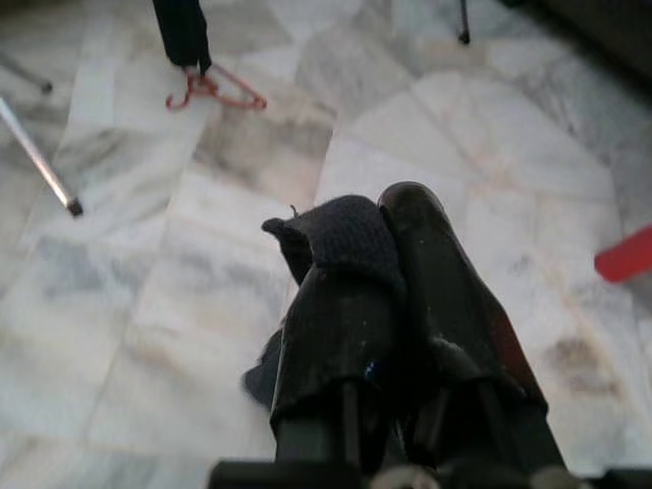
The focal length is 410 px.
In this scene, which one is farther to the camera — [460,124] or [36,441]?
[460,124]

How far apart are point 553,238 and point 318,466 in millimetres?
898

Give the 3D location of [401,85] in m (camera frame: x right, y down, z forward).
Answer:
(0.192, -0.389, 1.046)

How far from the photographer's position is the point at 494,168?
0.911 m

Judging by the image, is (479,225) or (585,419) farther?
(479,225)

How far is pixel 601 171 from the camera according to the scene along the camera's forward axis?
0.904 meters

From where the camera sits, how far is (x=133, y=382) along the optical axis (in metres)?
0.710

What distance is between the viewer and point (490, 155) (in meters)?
0.929

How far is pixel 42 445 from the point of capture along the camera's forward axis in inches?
26.15

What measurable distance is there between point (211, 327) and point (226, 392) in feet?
0.397

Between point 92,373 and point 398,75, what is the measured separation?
0.952 meters

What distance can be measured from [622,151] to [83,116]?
1.278m

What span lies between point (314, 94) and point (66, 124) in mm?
610

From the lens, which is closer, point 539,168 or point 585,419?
point 585,419

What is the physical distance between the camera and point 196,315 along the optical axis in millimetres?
768

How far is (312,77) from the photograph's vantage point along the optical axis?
3.500ft

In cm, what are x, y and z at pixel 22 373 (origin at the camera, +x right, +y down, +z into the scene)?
(-53.4, 23.8, 72.5)

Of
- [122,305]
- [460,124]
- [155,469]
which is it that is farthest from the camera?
[460,124]

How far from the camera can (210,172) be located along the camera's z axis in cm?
92.3

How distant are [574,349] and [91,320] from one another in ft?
2.907

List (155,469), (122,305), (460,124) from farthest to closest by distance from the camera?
(460,124)
(122,305)
(155,469)

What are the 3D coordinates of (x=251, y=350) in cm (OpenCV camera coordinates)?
(-13.3, 20.0, 73.3)

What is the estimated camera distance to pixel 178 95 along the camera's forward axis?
1045 millimetres
